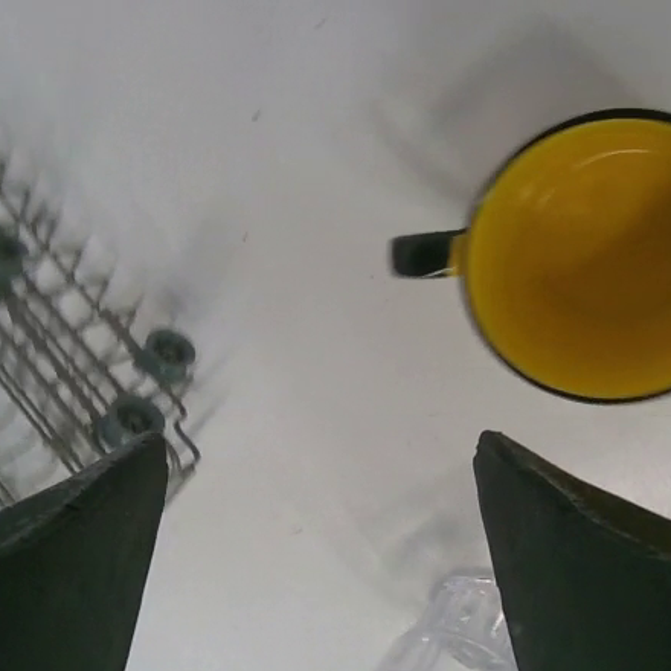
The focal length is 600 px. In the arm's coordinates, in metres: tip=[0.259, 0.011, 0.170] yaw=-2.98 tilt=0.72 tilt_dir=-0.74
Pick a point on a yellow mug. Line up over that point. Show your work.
Yellow mug: at (610, 258)
Going straight down, the gripper lands at: (487, 297)
Gap right in the picture ≈ 0.052 m
Gap up in the picture ≈ 0.024 m
Picture right, in the arm's axes = (cos(yaw), sin(yaw)) = (cos(-2.98), sin(-2.98)) = (-0.987, -0.161)
Picture up, in the arm's axes = (-sin(yaw), cos(yaw)) = (0.161, -0.987)
Move = gap right × picture right + gap up × picture up = 0.052 × (-0.987, -0.161) + 0.024 × (0.161, -0.987) = (-0.047, -0.032) m
Target = tip + move = (0.259, 0.011) + (-0.047, -0.032) = (0.212, -0.021) m
Length of the move = √((-0.047)² + (-0.032)²) = 0.057 m
Lined up to begin with (within 0.02 m)? 0.057 ≥ 0.02, so no
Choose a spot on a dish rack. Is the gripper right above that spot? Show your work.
Dish rack: at (17, 362)
Going straight down, the gripper lands at: (487, 297)
Gap right in the picture ≈ -0.362 m
Gap up in the picture ≈ -0.092 m
Picture right, in the arm's axes = (cos(yaw), sin(yaw)) = (cos(-2.98), sin(-2.98)) = (-0.987, -0.161)
Picture up, in the arm's axes = (-sin(yaw), cos(yaw)) = (0.161, -0.987)
Move = gap right × picture right + gap up × picture up = -0.362 × (-0.987, -0.161) + (-0.092) × (0.161, -0.987) = (0.342, 0.149) m
Target = tip + move = (0.259, 0.011) + (0.342, 0.149) = (0.601, 0.160) m
Length of the move = √(0.342² + 0.149²) = 0.373 m
Lined up (within 0.02 m)? 0.373 ≥ 0.02, so no
